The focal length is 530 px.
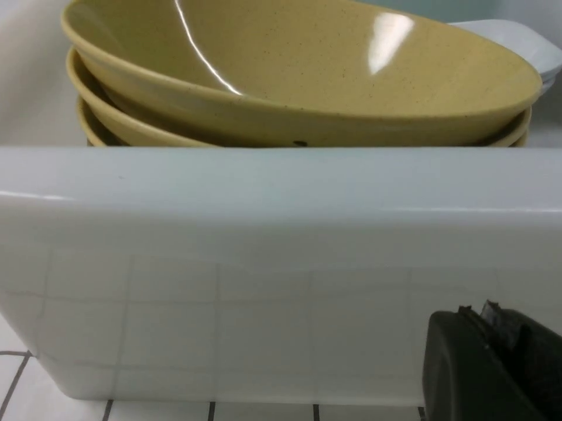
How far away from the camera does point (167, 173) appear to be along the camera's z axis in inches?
5.34

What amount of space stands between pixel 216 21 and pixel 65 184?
234mm

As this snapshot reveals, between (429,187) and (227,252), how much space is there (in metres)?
0.053

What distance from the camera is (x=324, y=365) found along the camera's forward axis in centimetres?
21.8

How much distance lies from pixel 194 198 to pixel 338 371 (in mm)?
126

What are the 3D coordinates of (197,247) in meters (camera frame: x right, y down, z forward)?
(-0.021, 0.009, 0.131)

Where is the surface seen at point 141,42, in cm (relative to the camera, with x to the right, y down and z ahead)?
(-7.7, -9.3, 29.5)

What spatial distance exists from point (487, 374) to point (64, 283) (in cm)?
14.6

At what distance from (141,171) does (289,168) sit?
0.125 ft

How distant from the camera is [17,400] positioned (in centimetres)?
25.3

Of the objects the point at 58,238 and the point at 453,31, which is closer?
the point at 58,238

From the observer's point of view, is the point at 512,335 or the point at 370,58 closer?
the point at 512,335

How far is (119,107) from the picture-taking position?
0.210 metres

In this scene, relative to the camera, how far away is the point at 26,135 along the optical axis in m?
0.236

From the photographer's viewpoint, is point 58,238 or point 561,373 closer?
point 561,373

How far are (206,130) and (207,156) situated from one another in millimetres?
47

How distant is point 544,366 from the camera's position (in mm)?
93

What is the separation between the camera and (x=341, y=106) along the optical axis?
342mm

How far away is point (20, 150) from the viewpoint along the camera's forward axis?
0.471 ft

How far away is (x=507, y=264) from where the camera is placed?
13.2cm

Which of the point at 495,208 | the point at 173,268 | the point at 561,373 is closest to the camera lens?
the point at 561,373

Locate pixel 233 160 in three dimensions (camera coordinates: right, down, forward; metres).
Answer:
(-0.013, -0.013, 0.140)

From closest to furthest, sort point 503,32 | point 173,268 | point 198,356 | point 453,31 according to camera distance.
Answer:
1. point 173,268
2. point 198,356
3. point 453,31
4. point 503,32
